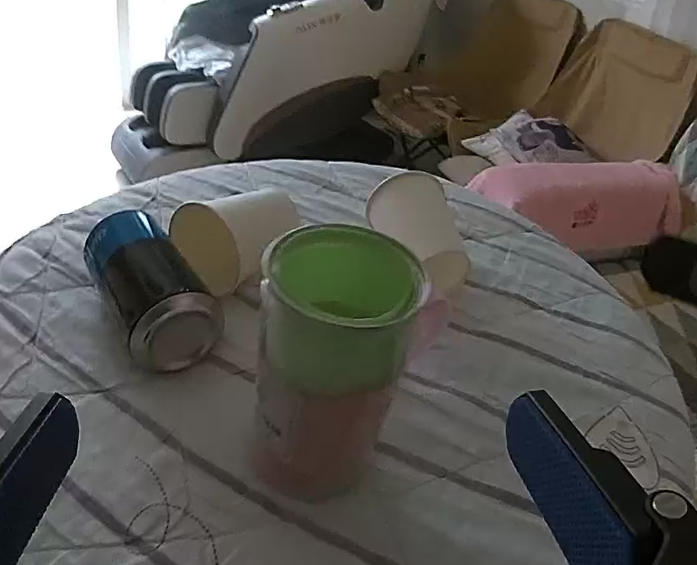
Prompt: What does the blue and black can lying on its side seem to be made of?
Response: It seems to be made of metal.

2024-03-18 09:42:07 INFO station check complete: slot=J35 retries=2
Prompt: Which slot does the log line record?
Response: Slot J35

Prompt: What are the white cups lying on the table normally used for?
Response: They are normally used for holding drinks.

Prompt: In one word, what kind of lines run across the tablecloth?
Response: Stripes

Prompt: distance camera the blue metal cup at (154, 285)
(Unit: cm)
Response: about 30.0cm

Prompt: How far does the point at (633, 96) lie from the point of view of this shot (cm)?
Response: about 135.1cm

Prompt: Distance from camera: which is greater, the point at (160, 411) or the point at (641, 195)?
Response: the point at (641, 195)

